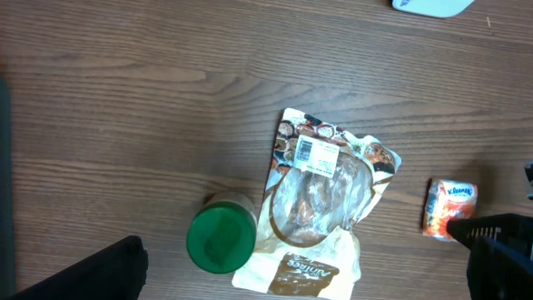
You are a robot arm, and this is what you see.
For 'the gripper does not have the white scanner on its ___ side' to be accurate in the camera view, which word goes in the blank, left or right?
left
Would turning the camera left reduce the error in centring the white scanner?
no
